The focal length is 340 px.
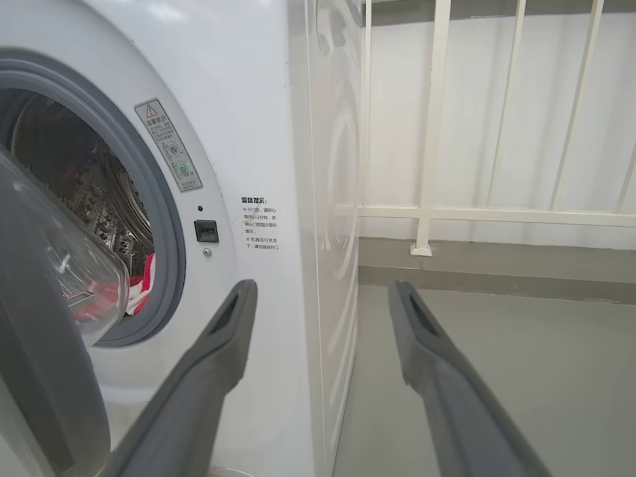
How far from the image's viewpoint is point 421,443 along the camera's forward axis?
59.7 centimetres

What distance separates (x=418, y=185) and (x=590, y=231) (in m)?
0.658

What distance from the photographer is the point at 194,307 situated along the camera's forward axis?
0.360m

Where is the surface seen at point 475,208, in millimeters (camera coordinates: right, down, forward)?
(557, -104, 1195)

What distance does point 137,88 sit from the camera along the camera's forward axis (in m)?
0.287

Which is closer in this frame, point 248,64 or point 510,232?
point 248,64

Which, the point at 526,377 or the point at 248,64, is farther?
the point at 526,377

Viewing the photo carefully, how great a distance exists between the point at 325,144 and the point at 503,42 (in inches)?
41.76

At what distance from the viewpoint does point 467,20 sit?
3.582 ft

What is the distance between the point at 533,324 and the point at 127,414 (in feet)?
3.325

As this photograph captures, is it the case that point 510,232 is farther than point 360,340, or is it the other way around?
point 510,232

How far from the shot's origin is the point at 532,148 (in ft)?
3.729

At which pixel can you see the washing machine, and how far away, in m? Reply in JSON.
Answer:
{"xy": [259, 127], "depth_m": 0.257}

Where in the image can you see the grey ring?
[169, 292]

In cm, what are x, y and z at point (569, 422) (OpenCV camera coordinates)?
(50.2, 36.6, 62.6)

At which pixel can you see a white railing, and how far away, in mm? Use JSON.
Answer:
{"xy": [435, 127], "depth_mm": 1097}

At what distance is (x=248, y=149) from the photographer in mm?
265

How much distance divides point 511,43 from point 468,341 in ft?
3.066

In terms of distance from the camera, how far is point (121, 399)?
42.5 cm

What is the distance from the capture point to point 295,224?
280mm
